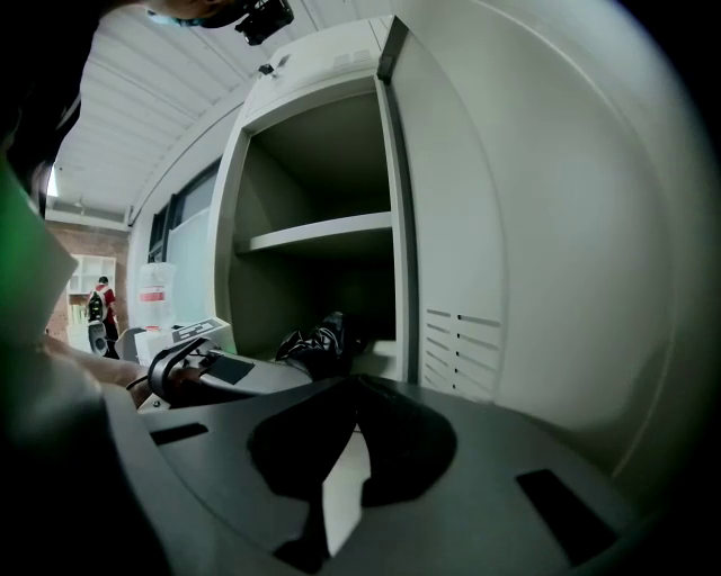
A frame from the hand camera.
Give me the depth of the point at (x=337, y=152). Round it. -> From the look of it, the point at (x=337, y=152) is 30 cm from the camera.
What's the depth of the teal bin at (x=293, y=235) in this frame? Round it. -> I can't spot any teal bin.
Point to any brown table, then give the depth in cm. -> I can't spot any brown table.
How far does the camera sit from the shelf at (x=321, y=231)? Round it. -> The camera sees the shelf at (x=321, y=231) at a depth of 21 cm.
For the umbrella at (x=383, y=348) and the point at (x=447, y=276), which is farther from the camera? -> I don't see the umbrella anywhere in the frame.
